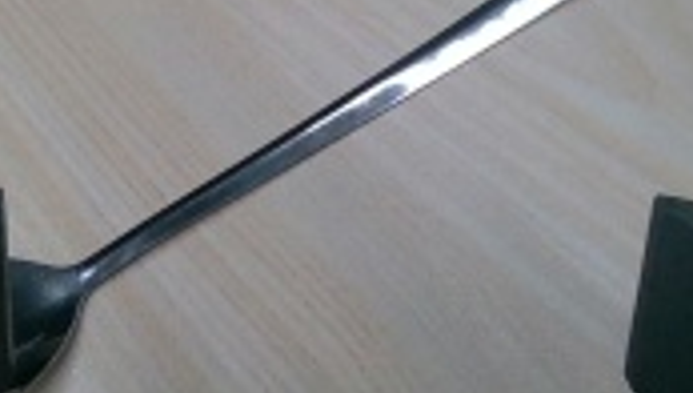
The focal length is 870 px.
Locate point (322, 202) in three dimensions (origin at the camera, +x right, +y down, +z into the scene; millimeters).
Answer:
(-5, 1, 169)

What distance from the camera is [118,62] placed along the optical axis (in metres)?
0.19

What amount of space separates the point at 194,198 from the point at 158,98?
26 mm

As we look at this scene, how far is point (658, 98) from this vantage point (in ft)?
0.60

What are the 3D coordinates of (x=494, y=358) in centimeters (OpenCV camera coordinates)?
(2.5, 2.8, 15.5)

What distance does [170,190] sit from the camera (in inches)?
6.70

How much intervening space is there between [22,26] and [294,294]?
9.1cm

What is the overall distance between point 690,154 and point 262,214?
83mm

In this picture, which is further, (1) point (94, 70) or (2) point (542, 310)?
(1) point (94, 70)

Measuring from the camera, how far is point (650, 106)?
0.18m

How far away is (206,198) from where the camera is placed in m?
0.17

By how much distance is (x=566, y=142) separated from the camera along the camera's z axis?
0.579 ft

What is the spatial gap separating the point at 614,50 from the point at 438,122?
0.135 feet

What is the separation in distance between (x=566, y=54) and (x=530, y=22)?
0.43 inches

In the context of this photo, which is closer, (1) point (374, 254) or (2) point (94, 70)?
(1) point (374, 254)

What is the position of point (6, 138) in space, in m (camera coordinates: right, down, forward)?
(-0.072, -0.012, 0.176)

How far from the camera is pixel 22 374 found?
148 millimetres

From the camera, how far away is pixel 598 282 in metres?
0.16

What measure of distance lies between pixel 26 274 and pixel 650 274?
10.9 centimetres

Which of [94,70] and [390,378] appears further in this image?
[94,70]

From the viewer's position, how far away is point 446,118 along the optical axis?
17.9 centimetres
